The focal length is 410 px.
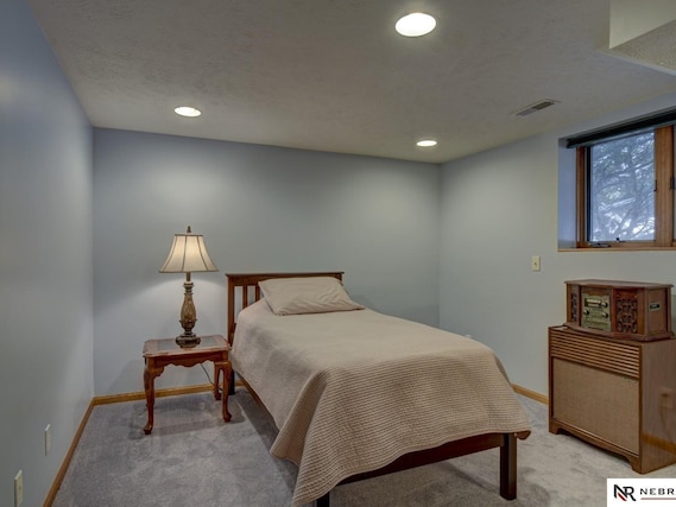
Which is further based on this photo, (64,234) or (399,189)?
(399,189)

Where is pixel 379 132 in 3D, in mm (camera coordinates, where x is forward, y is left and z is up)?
(3275, -334, 971)

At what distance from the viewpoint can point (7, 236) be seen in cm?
139

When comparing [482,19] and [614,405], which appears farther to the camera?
[614,405]

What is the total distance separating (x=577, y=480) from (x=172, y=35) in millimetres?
2938

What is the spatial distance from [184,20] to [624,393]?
291 centimetres

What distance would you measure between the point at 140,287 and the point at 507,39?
119 inches

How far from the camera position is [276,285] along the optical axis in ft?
11.0

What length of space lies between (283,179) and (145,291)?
4.97 feet

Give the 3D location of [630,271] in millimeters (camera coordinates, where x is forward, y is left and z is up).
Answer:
(2653, -1893, -116)

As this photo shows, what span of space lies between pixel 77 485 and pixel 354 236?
2820 millimetres

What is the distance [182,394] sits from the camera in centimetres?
338

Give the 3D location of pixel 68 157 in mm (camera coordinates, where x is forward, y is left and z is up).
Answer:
(2273, 1505, 537)

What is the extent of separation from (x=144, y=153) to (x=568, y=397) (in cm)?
356

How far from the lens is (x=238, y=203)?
11.8ft

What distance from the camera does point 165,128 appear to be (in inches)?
125

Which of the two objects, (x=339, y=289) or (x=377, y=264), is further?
(x=377, y=264)

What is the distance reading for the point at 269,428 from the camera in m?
2.75

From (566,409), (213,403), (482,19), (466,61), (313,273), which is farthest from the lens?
(313,273)

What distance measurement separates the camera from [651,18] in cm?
139

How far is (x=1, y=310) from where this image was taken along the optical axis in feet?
4.37

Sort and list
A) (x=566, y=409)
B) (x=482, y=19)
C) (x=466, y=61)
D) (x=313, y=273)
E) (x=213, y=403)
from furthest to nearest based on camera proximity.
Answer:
(x=313, y=273) > (x=213, y=403) > (x=566, y=409) > (x=466, y=61) > (x=482, y=19)

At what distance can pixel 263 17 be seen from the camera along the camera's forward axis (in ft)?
5.48
